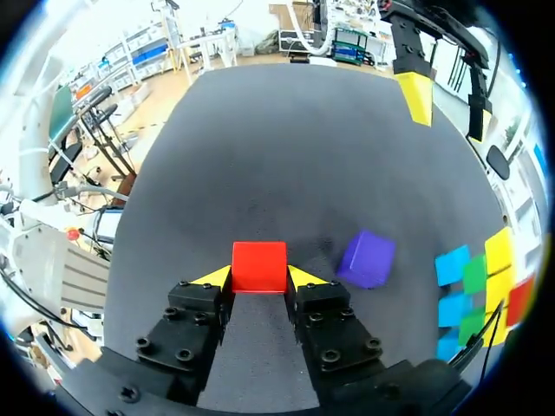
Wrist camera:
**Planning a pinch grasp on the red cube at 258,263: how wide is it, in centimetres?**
The red cube at 258,263: about 2.9 centimetres.

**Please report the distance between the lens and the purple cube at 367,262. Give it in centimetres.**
Approximately 10.0 centimetres.

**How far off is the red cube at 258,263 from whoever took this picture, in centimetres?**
9.4 centimetres.

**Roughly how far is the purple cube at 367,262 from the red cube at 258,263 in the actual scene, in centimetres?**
My estimate is 6.9 centimetres.

